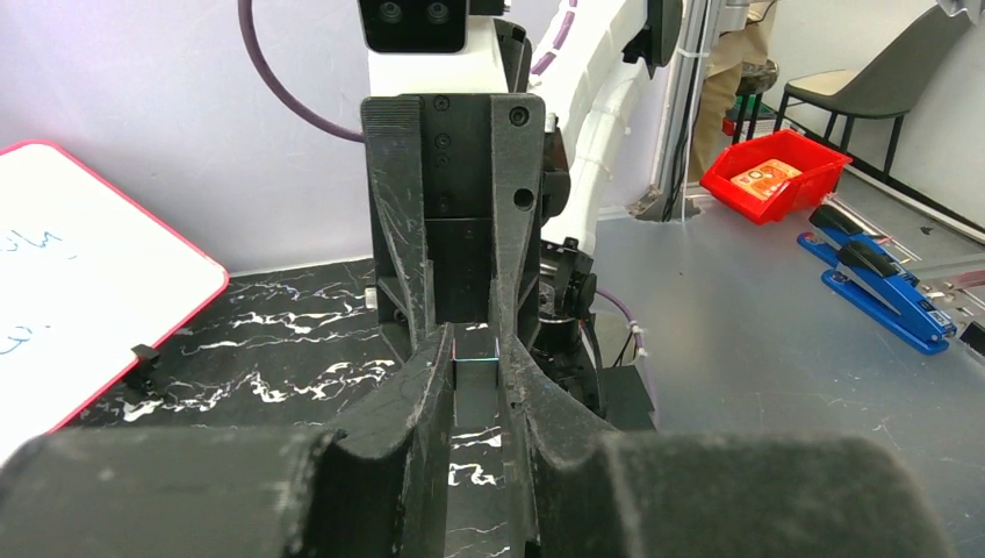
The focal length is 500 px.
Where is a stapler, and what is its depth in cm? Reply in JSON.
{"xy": [867, 276], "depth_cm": 60.0}
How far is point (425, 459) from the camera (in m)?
0.075
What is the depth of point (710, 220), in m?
0.785
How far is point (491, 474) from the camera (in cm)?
46.8
